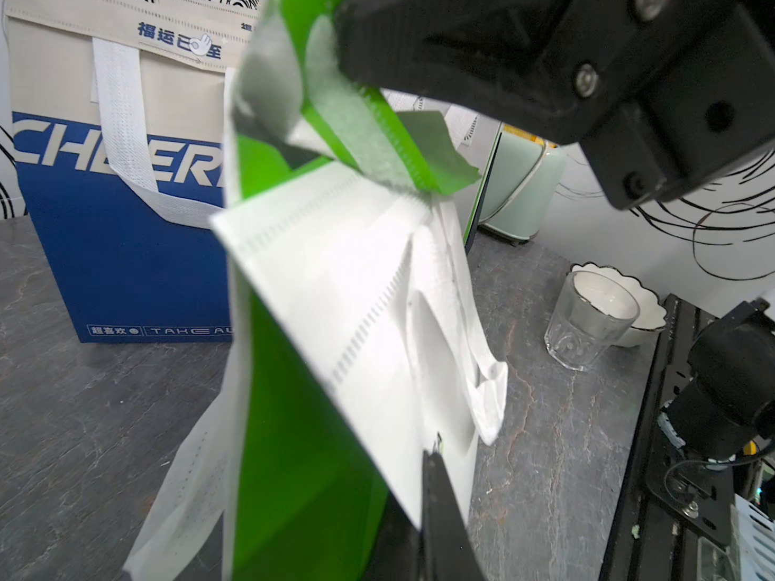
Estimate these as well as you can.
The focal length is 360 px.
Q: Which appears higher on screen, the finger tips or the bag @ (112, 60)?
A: The bag @ (112, 60)
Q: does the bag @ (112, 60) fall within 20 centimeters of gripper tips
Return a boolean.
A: False
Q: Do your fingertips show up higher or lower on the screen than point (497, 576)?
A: Higher
